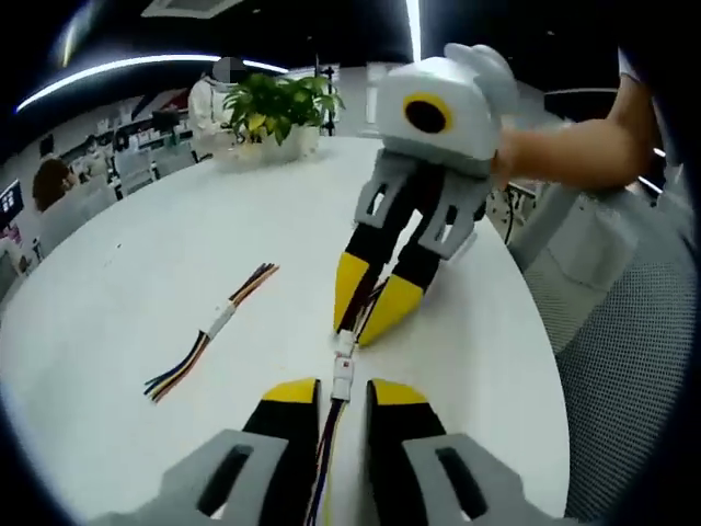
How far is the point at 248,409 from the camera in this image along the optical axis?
10.6cm

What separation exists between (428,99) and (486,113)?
1.26 inches

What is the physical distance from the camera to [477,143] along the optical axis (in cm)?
9.7

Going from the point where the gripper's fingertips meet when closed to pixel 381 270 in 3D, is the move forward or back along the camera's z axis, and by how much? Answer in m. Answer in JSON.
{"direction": "forward", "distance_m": 0.029}

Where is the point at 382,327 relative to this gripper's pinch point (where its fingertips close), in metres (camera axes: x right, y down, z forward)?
(0.023, -0.019, 0.007)

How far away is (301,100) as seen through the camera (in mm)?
526

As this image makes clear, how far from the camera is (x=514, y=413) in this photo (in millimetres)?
98

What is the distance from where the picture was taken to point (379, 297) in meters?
0.133

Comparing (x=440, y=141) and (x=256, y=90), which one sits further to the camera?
(x=256, y=90)

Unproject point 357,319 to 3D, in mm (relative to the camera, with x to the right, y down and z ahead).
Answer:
(7, 31, 150)

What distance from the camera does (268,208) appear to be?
0.338 meters

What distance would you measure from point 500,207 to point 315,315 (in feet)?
12.703

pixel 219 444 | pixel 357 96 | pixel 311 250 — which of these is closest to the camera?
pixel 219 444

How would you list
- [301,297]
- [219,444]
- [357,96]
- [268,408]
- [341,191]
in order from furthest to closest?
[357,96], [341,191], [301,297], [268,408], [219,444]

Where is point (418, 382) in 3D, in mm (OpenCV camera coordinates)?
(44, 67, 125)

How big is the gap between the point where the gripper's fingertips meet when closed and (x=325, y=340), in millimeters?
29

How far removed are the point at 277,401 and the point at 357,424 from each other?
0.174 feet

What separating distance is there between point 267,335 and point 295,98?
66.9cm

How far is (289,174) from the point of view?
515mm

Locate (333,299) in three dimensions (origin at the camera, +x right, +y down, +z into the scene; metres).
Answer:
(-0.011, 0.022, 0.183)

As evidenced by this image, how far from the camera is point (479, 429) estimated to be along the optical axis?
95mm

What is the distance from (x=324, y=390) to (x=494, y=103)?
7.71 inches

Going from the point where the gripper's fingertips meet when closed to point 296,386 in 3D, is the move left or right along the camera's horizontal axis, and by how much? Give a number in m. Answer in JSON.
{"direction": "left", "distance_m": 0.020}

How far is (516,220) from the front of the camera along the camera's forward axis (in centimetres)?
265.7

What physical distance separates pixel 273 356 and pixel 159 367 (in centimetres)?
9.1

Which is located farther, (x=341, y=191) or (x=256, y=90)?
(x=256, y=90)

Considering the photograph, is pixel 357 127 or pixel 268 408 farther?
pixel 357 127
